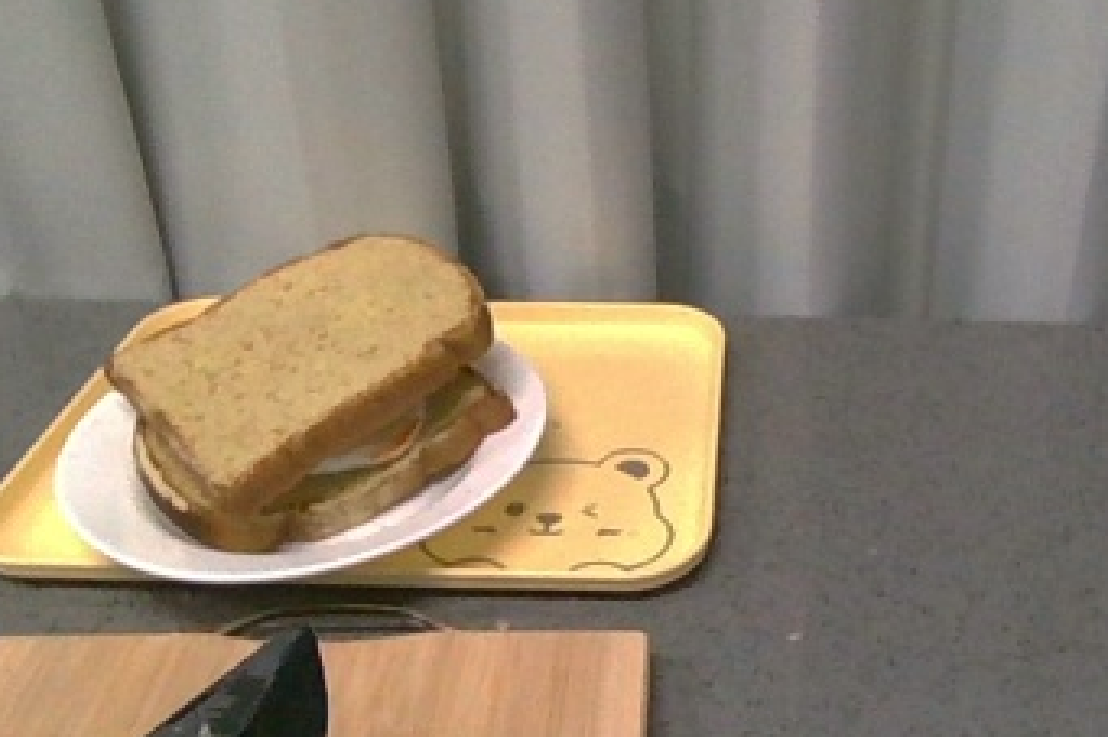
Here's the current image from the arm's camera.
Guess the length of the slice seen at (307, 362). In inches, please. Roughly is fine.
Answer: 6
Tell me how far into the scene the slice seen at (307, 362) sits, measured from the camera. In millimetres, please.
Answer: 519
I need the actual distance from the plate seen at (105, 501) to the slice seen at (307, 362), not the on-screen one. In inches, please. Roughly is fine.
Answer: 4
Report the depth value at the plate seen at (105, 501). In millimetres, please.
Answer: 527
